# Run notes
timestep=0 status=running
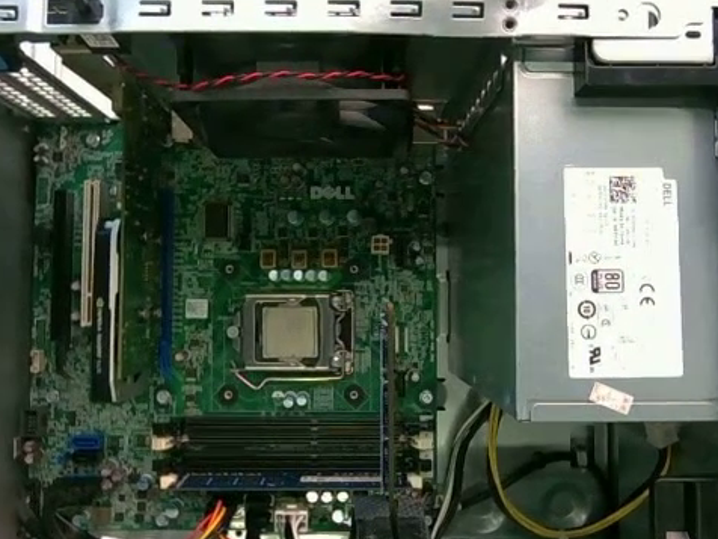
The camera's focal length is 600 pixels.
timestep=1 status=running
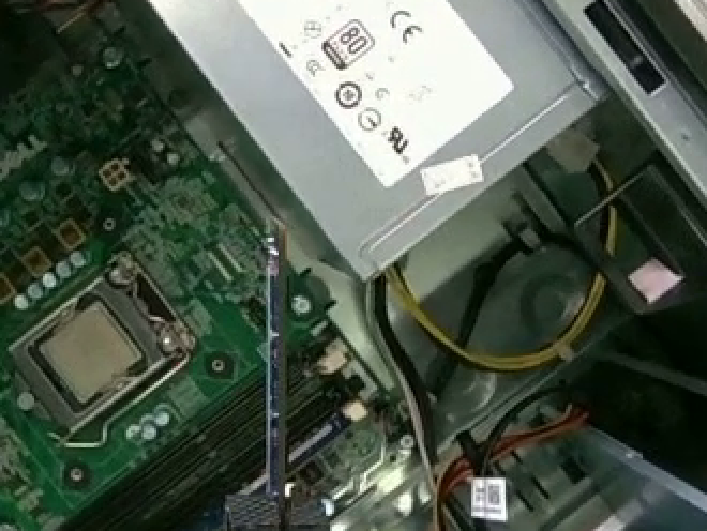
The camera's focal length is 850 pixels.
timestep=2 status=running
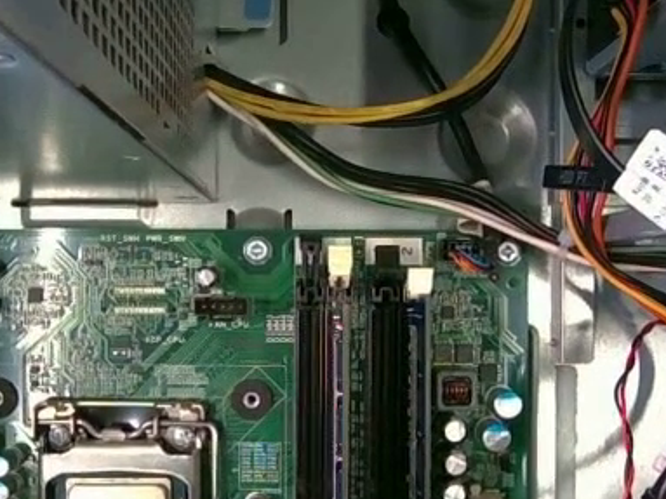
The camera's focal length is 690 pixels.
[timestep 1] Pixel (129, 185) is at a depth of 34.7 cm.
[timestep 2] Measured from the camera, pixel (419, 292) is 18.5 cm away.
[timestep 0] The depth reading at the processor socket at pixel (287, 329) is 35.2 cm.
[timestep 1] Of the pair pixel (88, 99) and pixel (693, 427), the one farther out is pixel (88, 99).
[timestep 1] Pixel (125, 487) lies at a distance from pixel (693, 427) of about 21.3 cm.
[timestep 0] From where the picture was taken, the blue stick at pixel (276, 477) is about 34.1 cm away.
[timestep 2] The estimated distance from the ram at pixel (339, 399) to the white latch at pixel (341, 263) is 3.9 cm.
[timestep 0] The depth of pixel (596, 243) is 22.2 cm.
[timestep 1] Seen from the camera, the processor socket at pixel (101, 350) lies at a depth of 34.3 cm.
